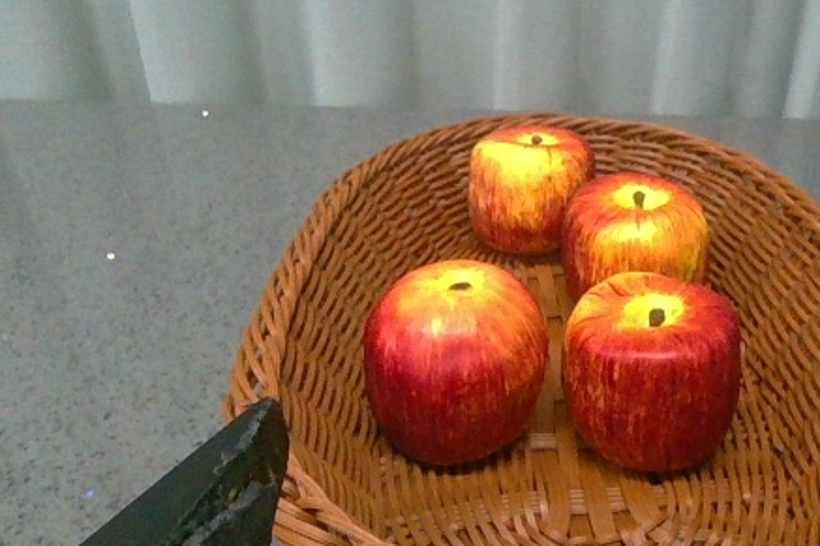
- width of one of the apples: 0.062 m
